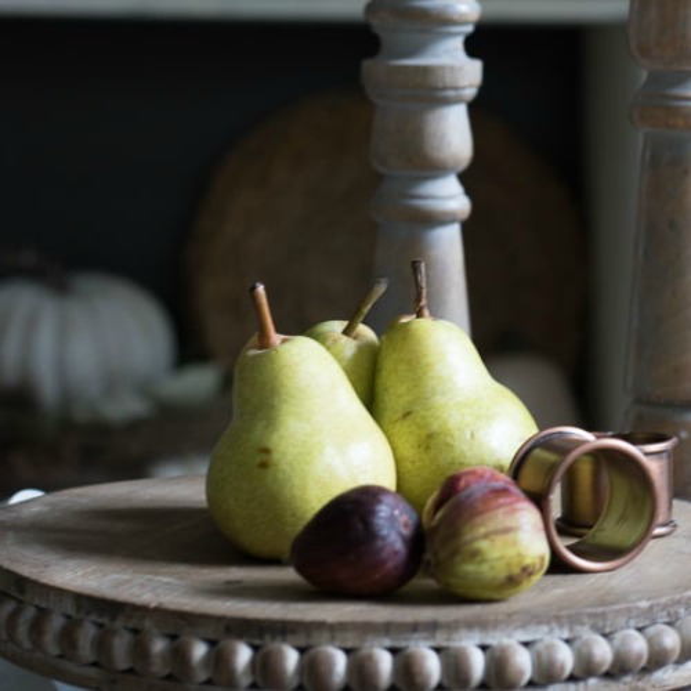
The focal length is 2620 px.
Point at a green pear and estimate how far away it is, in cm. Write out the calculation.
Location: (289, 441)
Opposite edges: (267, 557), (308, 339)
Apparent size = sqrt((308 - 267)**2 + (557 - 339)**2) = 222 px
Real size ~ 9.2 cm
Depth = focal length * real size / apparent size = 2620 * 9.2 / 222 = 108.6 cm
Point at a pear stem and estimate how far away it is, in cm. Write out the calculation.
Location: (264, 318)
Opposite edges: (256, 284), (270, 347)
Apparent size = sqrt((270 - 256)**2 + (347 - 284)**2) = 65 px
Real size ~ 2.8 cm
Depth = focal length * real size / apparent size = 2620 * 2.8 / 65 = 112.9 cm
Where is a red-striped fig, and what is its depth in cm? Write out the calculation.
Location: (487, 542)
Opposite edges: (429, 571), (541, 514)
Apparent size = sqrt((541 - 429)**2 + (571 - 514)**2) = 126 px
Real size ~ 4.8 cm
Depth = focal length * real size / apparent size = 2620 * 4.8 / 126 = 99.8 cm
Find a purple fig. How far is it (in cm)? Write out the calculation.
Location: (361, 543)
Opposite edges: (292, 561), (420, 527)
Apparent size = sqrt((420 - 292)**2 + (561 - 527)**2) = 132 px
Real size ~ 5.1 cm
Depth = focal length * real size / apparent size = 2620 * 5.1 / 132 = 101.2 cm
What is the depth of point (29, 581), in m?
1.04
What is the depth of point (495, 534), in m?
1.01
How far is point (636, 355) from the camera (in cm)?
131.1
